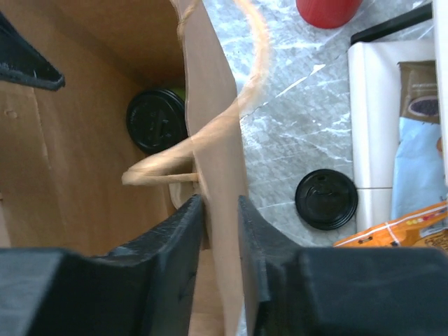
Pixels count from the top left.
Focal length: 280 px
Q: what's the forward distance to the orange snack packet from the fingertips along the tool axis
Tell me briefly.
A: Close to 3.3 inches.
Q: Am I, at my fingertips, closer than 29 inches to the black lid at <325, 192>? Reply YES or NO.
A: YES
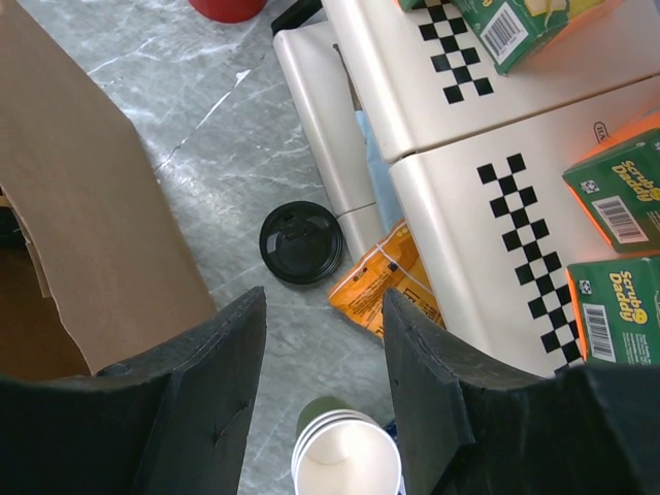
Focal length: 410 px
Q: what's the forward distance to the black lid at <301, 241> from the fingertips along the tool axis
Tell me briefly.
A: Close to 8.4 inches.
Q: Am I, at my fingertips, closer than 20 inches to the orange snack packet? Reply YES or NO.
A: YES
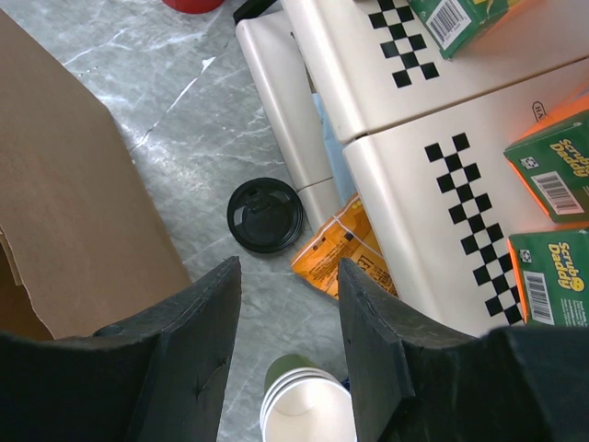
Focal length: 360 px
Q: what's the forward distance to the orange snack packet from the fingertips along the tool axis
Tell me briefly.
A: Close to 6.6 inches.
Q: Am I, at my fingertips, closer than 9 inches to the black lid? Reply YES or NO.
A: NO
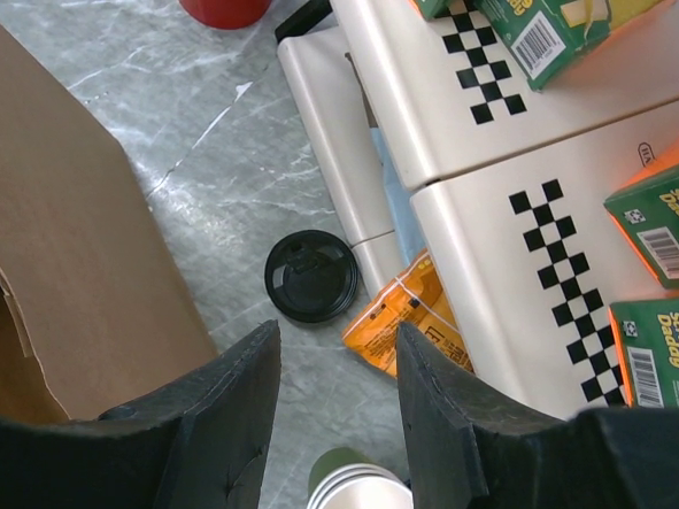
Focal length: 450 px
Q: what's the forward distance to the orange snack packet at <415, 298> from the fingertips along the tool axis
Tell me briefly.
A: Close to 6.7 inches.
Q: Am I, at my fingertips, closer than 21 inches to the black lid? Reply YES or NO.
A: YES
